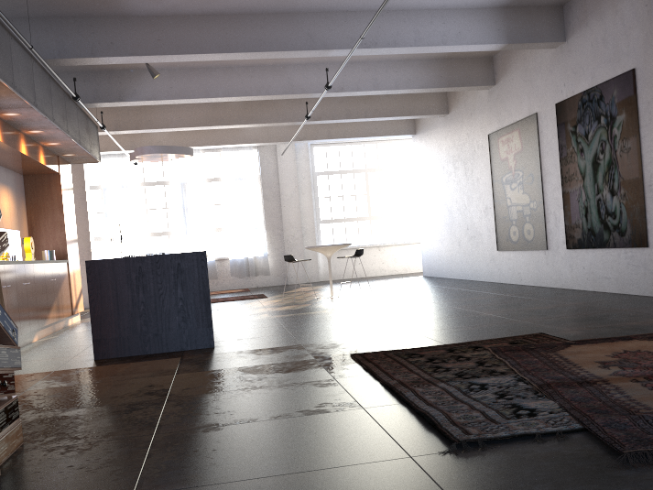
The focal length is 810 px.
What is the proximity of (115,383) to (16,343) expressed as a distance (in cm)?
182

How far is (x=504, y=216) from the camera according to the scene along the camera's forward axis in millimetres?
14049

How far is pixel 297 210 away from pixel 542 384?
17711 mm

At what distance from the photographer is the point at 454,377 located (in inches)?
195

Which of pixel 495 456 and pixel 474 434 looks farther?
pixel 474 434

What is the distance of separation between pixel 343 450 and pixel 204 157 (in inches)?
744

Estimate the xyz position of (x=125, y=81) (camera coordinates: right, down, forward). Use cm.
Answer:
(-318, -260, 1319)

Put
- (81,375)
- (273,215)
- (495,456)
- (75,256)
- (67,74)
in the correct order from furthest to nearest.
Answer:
(273,215), (75,256), (67,74), (81,375), (495,456)

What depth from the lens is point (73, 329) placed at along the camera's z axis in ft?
40.5

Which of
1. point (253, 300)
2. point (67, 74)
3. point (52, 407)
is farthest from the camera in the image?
point (253, 300)

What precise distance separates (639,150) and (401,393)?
608 cm

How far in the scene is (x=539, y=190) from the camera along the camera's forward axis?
40.7 feet

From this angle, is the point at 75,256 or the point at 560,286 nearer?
the point at 560,286

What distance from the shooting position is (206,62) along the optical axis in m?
13.1

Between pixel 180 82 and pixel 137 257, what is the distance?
595 centimetres

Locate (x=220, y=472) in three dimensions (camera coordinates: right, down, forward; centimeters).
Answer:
(-44, 94, 337)

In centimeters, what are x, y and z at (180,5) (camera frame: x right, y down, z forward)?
(-176, -290, 1007)

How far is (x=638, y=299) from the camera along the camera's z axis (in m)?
9.14

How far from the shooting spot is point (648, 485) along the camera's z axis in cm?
264

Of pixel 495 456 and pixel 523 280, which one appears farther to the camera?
pixel 523 280

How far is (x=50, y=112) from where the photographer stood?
10.3m

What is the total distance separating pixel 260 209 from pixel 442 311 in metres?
12.7

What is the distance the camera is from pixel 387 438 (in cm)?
367
